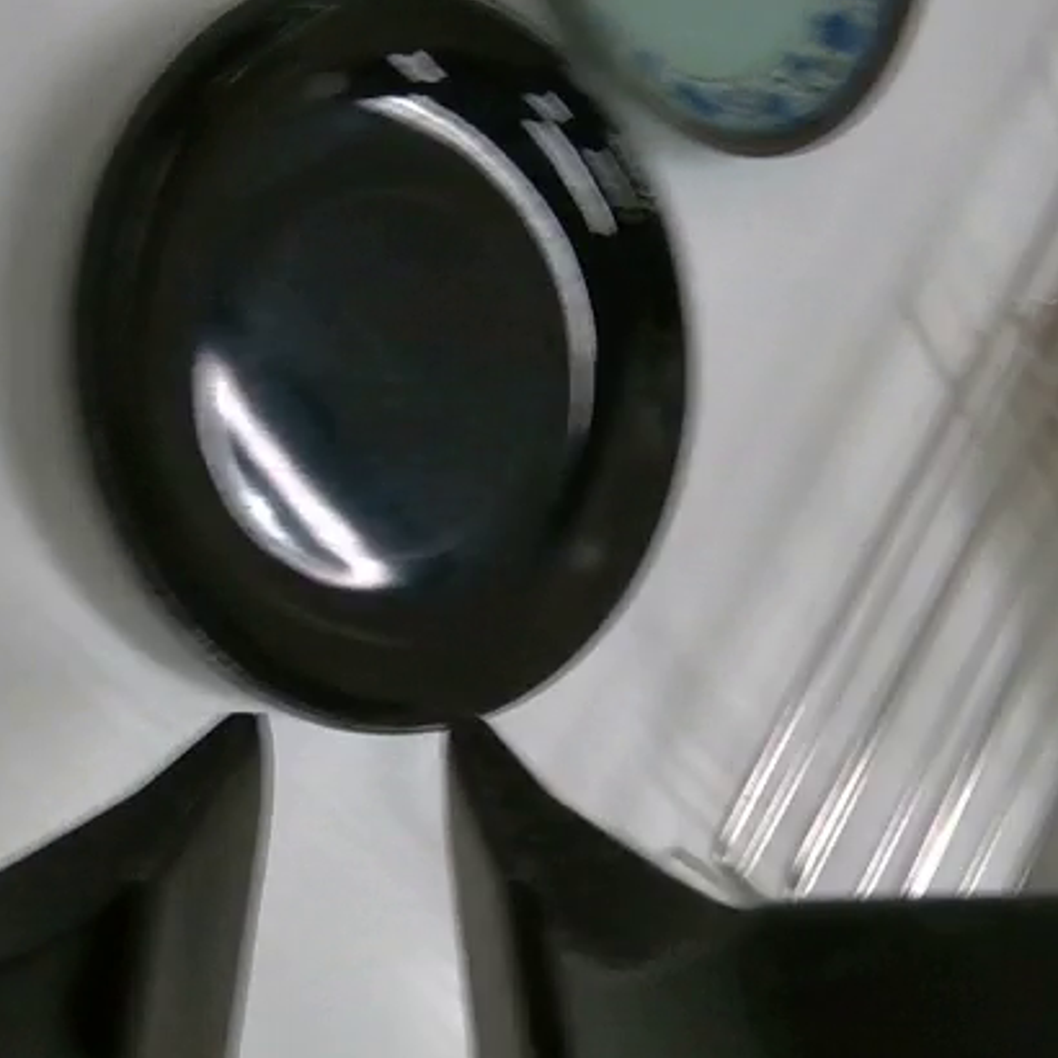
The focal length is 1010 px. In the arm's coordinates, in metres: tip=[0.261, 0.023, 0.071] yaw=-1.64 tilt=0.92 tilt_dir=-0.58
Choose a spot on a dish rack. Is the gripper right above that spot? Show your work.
Dish rack: pixel (976, 726)
Spot straight below the gripper: (186, 673)
Offset right in the image ~ 0.311 m
Offset up in the image ~ -0.051 m
Image right, in the arm's axes = (cos(yaw), sin(yaw)) = (cos(-1.64), sin(-1.64)) = (-0.069, -0.998)
Image up, in the arm's axes = (-sin(yaw), cos(yaw)) = (0.998, -0.069)
Move = offset right * image right + offset up * image up = 0.311 * (-0.069, -0.998) + (-0.051) * (0.998, -0.069) = (-0.072, -0.307) m
New position = tip + move = (0.261, 0.023) + (-0.072, -0.307) = (0.189, -0.284) m
Distance to move = sqrt((-0.072)**2 + (-0.307)**2) = 0.315 m
Lined up (within 0.02 m)? 0.315 >= 0.02, so no
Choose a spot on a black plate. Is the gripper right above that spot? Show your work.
Black plate: pixel (378, 344)
Spot straight below the gripper: (186, 673)
Offset right in the image ~ 0.041 m
Offset up in the image ~ 0.067 m
Image right, in the arm's axes = (cos(yaw), sin(yaw)) = (cos(-1.64), sin(-1.64)) = (-0.069, -0.998)
Image up, in the arm's axes = (-sin(yaw), cos(yaw)) = (0.998, -0.069)
Move = offset right * image right + offset up * image up = 0.041 * (-0.069, -0.998) + 0.067 * (0.998, -0.069) = (0.064, -0.046) m
New position = tip + move = (0.261, 0.023) + (0.064, -0.046) = (0.325, -0.023) m
Distance to move = sqrt(0.064**2 + (-0.046)**2) = 0.079 m
Lined up (within 0.02 m)? 0.079 >= 0.02, so no
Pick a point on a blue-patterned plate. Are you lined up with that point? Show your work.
Blue-patterned plate: pixel (752, 68)
Spot straight below the gripper: (186, 673)
Offset right in the image ~ 0.153 m
Offset up in the image ~ 0.146 m
Image right, in the arm's axes = (cos(yaw), sin(yaw)) = (cos(-1.64), sin(-1.64)) = (-0.069, -0.998)
Image up, in the arm's axes = (-sin(yaw), cos(yaw)) = (0.998, -0.069)
Move = offset right * image right + offset up * image up = 0.153 * (-0.069, -0.998) + 0.146 * (0.998, -0.069) = (0.135, -0.163) m
New position = tip + move = (0.261, 0.023) + (0.135, -0.163) = (0.396, -0.140) m
Distance to move = sqrt(0.135**2 + (-0.163)**2) = 0.212 m
Lined up (within 0.02 m)? 0.212 >= 0.02, so no
